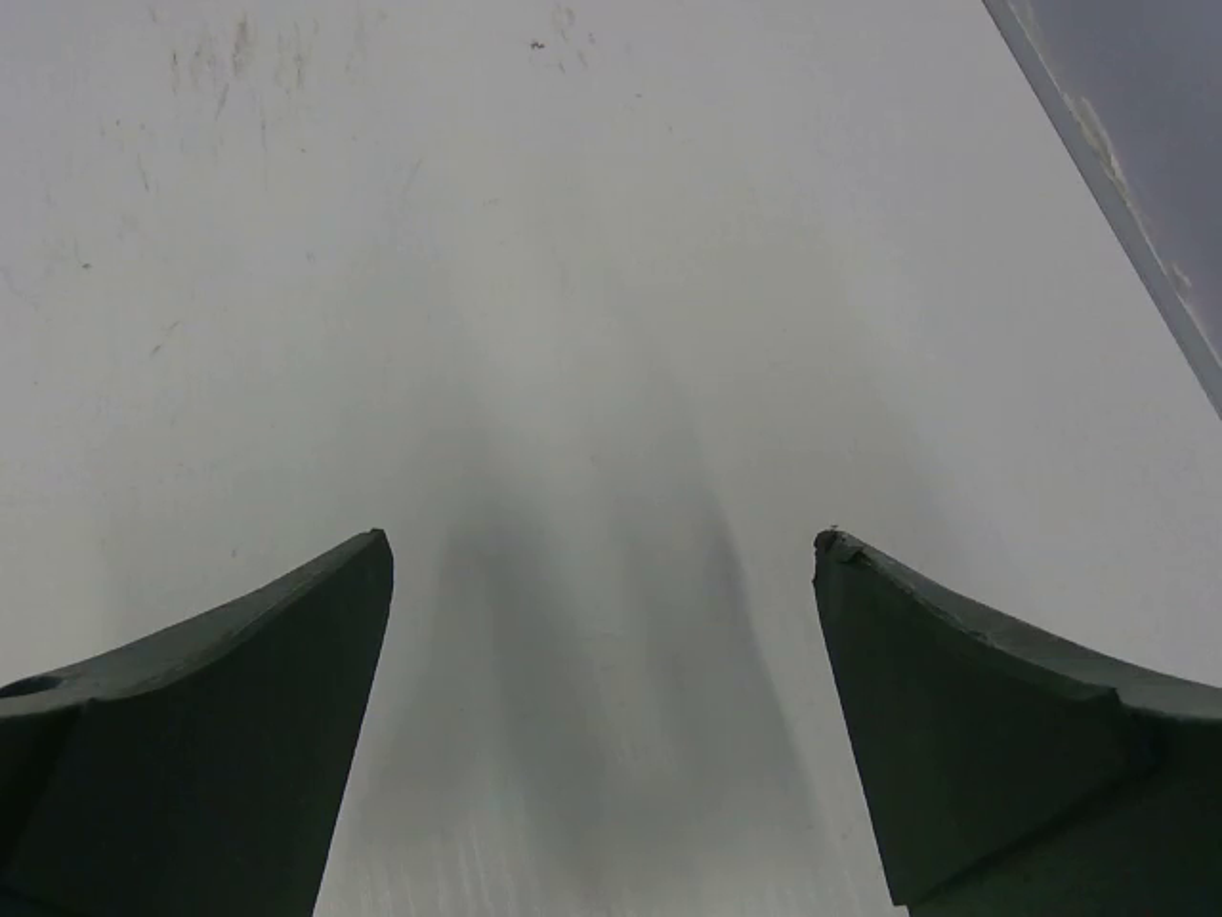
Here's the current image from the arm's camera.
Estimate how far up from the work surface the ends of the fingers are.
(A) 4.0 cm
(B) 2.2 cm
A
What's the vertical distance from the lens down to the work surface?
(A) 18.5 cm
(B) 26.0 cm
A
